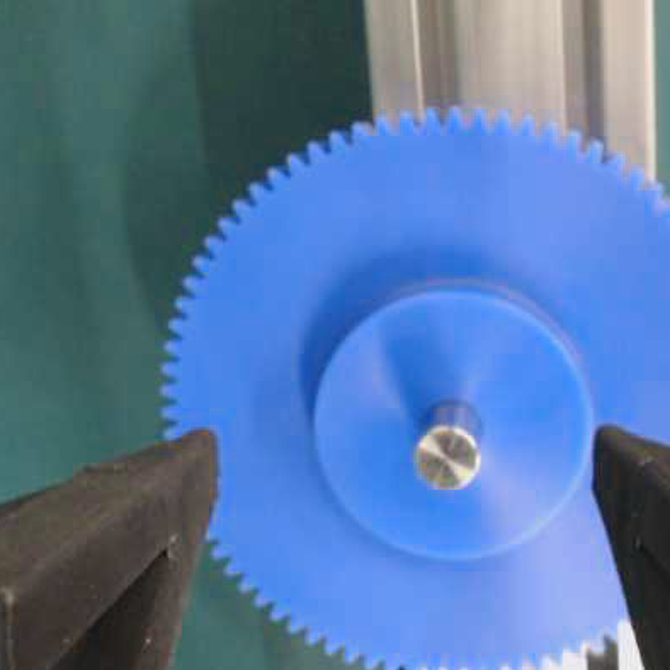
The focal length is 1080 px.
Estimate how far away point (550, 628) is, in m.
0.232
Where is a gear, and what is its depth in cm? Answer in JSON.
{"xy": [471, 223], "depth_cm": 21.0}
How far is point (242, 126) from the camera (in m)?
0.263
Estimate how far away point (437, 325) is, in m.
0.207
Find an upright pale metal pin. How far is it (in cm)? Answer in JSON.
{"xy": [449, 456], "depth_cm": 19.6}
